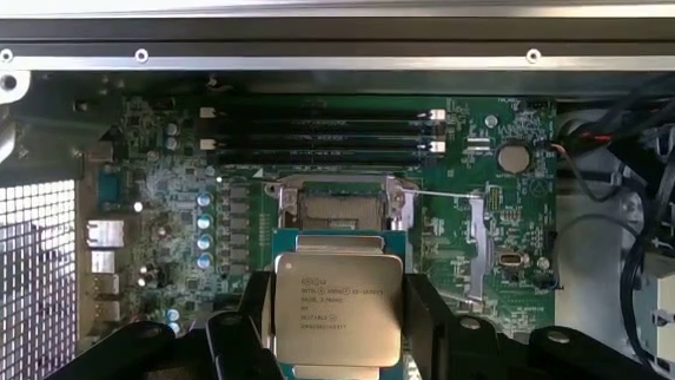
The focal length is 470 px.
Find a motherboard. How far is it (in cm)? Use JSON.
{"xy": [203, 176], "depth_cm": 31.6}
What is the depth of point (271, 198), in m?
0.31
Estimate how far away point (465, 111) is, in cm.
30.8
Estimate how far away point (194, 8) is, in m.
0.34
